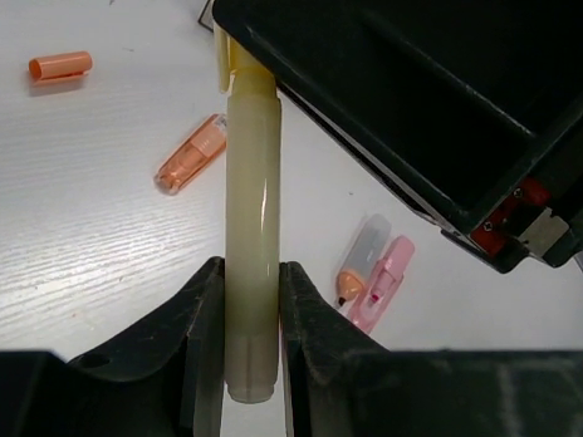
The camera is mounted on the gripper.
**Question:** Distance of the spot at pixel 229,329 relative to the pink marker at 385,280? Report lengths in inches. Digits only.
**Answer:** 13.1

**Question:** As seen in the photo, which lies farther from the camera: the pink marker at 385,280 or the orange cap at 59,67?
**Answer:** pink marker

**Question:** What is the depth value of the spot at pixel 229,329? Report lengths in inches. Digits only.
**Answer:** 3.7

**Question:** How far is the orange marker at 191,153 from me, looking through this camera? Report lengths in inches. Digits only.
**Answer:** 14.5

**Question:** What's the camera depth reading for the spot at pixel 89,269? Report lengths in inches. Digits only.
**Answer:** 11.9

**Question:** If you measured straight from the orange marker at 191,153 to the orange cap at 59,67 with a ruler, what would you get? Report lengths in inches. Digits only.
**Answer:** 4.2

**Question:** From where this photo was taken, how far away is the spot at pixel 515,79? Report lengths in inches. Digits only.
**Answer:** 4.3

